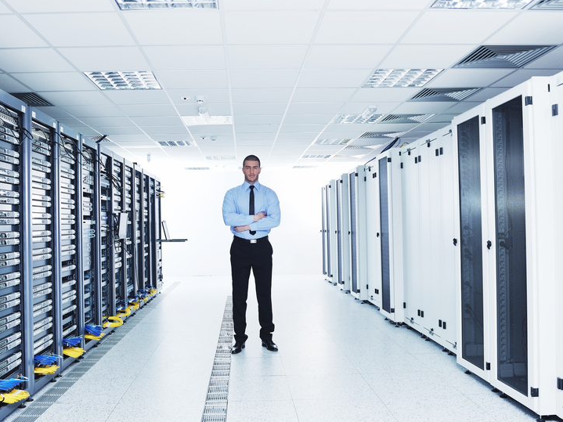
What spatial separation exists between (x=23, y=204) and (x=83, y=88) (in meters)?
2.34

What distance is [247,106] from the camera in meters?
5.25

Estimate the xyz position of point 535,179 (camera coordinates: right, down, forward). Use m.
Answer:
(1.38, -0.17, 2.39)

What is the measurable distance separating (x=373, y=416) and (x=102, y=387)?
1796mm

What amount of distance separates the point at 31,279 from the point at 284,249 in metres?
8.12

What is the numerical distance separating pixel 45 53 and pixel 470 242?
374 centimetres

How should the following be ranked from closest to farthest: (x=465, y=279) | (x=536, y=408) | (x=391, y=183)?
1. (x=536, y=408)
2. (x=465, y=279)
3. (x=391, y=183)

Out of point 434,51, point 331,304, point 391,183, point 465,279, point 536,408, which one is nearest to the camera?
point 536,408

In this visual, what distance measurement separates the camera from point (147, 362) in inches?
131

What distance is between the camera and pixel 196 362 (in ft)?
11.0

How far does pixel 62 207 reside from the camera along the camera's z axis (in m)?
3.16

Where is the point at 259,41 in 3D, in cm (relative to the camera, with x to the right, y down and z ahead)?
(-18, -136, 338)

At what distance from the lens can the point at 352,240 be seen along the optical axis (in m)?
6.68

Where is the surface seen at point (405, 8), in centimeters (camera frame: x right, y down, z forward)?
(85, -140, 297)

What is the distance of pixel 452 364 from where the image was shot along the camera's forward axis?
335cm

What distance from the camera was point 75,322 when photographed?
3476 mm

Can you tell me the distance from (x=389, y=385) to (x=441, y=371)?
540mm

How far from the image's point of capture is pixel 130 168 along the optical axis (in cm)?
527

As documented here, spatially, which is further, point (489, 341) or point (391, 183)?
point (391, 183)

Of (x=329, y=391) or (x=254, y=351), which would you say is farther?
(x=254, y=351)

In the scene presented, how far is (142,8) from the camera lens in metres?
2.80

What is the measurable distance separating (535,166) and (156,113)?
446cm

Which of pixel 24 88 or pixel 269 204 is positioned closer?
pixel 269 204
